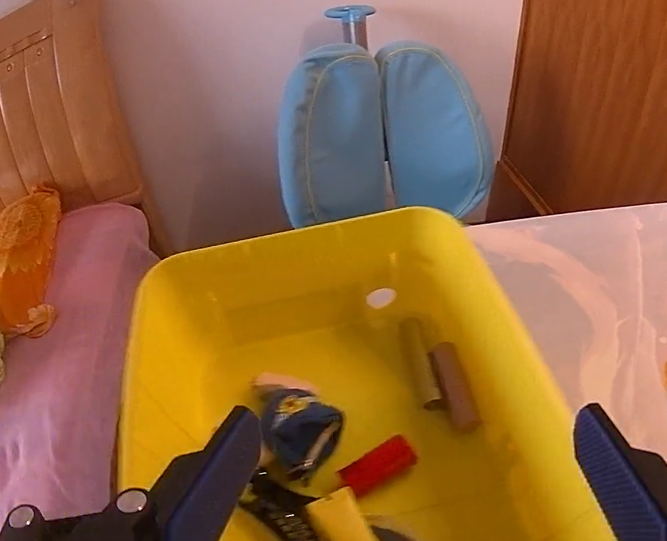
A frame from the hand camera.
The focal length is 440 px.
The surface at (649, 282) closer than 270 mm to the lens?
no

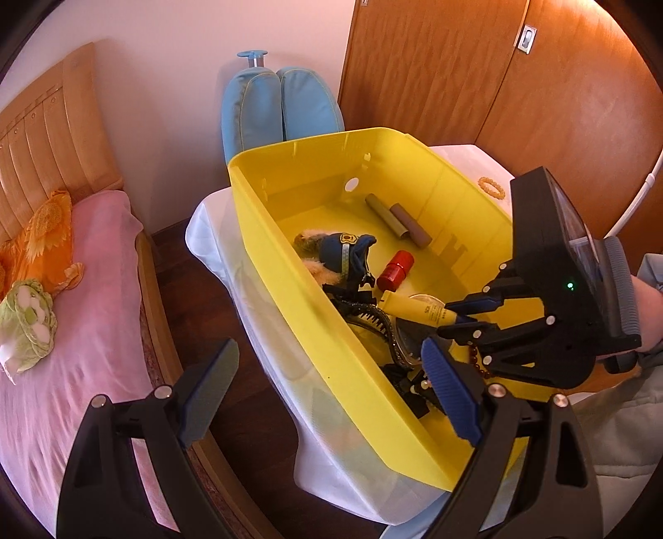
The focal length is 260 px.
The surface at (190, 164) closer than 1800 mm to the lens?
yes

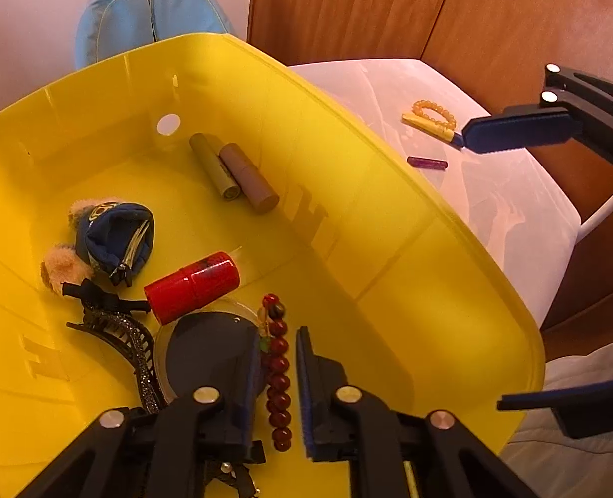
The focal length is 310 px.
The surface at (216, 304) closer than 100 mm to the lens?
no

